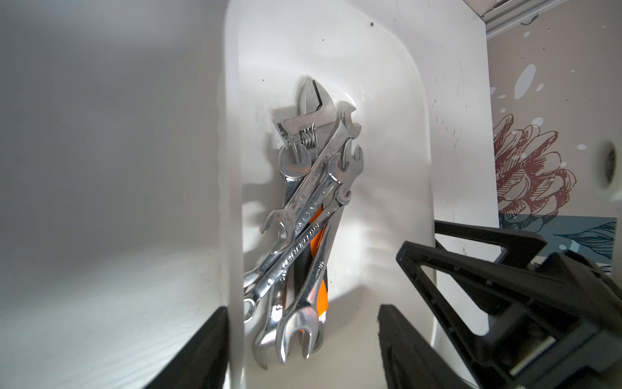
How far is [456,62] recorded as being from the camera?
38.9cm

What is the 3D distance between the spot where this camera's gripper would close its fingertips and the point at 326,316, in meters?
0.104

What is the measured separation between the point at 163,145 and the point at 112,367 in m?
0.114

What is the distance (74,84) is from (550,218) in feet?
2.464

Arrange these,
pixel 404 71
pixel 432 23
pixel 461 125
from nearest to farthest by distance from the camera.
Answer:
pixel 404 71 < pixel 432 23 < pixel 461 125

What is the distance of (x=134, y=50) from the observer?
0.124 meters

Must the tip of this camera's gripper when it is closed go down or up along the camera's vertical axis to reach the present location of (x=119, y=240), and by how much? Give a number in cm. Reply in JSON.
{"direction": "up", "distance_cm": 2.5}

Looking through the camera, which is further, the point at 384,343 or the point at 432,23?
the point at 432,23

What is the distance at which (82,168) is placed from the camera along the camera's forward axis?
0.111m

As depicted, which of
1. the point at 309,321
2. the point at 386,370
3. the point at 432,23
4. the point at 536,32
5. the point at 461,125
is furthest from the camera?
the point at 536,32

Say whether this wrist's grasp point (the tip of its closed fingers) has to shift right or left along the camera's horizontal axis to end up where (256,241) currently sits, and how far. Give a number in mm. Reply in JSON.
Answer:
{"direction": "left", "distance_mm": 36}

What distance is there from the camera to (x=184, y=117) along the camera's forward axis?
0.451 feet

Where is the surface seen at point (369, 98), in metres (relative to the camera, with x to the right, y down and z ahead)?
(0.061, -0.083, 0.211)

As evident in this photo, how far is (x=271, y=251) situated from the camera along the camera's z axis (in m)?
0.152

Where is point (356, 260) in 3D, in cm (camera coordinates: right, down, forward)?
(4.7, 6.3, 21.0)

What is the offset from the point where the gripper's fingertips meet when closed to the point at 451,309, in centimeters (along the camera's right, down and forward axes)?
(8.0, 1.2, 2.6)

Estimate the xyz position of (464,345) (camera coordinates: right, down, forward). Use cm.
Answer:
(8.0, 7.4, 11.1)

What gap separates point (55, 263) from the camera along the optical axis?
0.342 feet

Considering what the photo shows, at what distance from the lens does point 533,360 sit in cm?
9.1

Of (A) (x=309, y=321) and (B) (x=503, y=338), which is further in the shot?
(A) (x=309, y=321)

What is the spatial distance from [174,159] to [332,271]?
0.148m

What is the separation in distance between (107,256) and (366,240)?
190 mm

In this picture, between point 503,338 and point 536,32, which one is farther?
point 536,32

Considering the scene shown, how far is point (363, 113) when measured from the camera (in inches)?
8.45

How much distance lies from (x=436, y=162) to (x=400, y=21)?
18.8 cm

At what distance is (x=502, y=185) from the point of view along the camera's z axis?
1.756 ft

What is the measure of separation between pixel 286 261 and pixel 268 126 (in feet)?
0.306
